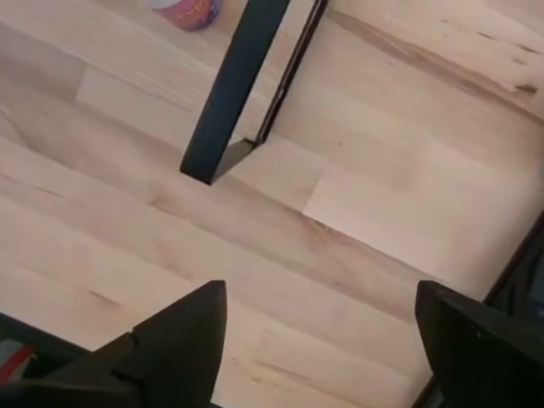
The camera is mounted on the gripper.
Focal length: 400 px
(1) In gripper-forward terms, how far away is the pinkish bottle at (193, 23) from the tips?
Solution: approx. 0.160 m
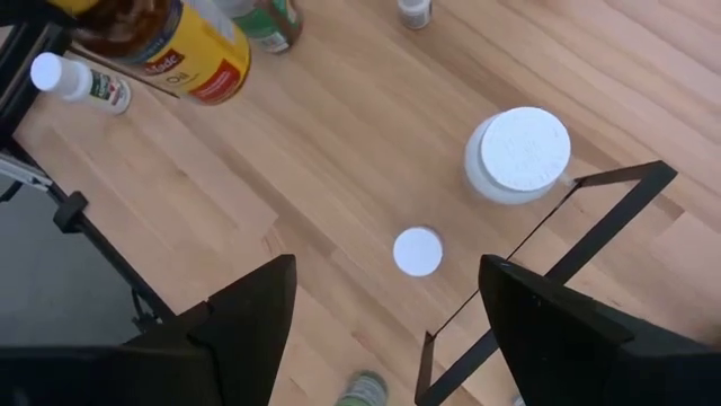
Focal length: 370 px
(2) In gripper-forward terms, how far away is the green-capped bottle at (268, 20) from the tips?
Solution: approx. 0.289 m
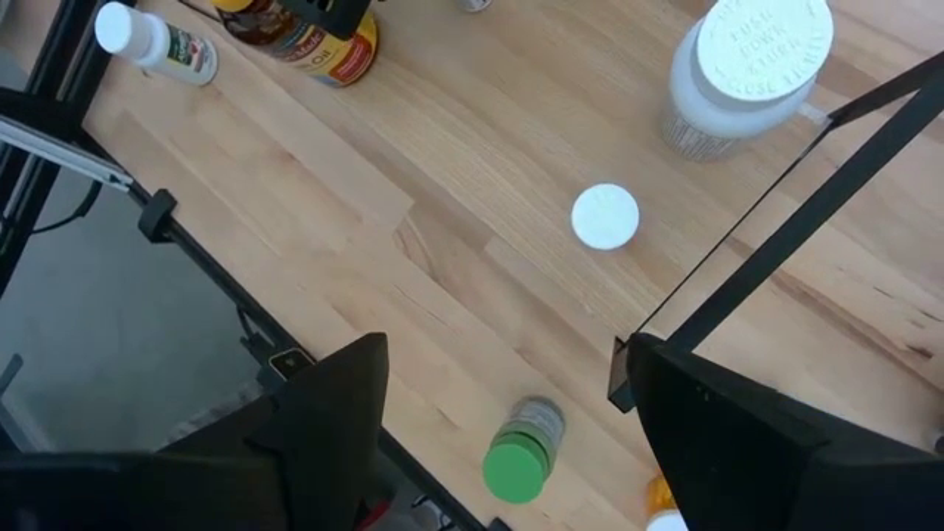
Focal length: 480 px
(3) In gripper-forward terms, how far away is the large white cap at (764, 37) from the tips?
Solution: approx. 0.126 m
